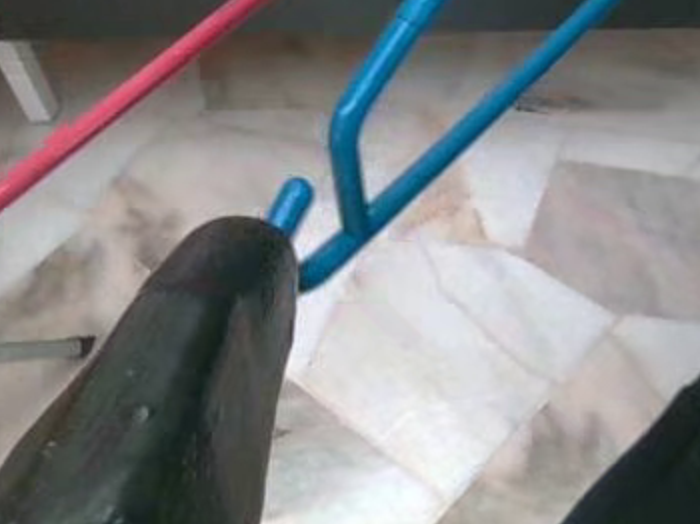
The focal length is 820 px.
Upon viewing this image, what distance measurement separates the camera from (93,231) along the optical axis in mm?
1155

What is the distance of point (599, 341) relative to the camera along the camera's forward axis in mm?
922

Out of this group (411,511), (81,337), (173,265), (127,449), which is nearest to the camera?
(127,449)

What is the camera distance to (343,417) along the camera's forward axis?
2.995 feet

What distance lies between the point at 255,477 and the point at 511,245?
0.97 m

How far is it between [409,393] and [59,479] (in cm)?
87.0

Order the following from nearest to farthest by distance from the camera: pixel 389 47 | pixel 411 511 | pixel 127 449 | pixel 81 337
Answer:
pixel 127 449 < pixel 389 47 < pixel 411 511 < pixel 81 337

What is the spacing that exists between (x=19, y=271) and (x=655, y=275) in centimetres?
81.8

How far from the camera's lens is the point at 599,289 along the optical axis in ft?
3.17

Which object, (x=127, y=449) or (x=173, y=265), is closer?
(x=127, y=449)

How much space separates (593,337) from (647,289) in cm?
9.9

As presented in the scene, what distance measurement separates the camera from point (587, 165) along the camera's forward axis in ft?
3.63

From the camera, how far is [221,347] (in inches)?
2.84

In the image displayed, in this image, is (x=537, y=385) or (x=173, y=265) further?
(x=537, y=385)

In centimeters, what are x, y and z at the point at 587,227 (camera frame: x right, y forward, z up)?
(31.1, 103.3, 4.4)

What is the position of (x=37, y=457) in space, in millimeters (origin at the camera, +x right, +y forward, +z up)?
(-23, 65, -14)

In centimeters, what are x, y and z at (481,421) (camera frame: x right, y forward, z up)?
(14.3, 88.2, -17.1)

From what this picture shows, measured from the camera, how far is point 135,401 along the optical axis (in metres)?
0.07

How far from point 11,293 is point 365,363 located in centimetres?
47.7

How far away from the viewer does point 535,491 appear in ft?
2.71

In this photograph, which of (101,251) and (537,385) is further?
(101,251)

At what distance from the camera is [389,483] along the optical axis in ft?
2.81

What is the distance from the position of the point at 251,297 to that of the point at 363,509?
802mm
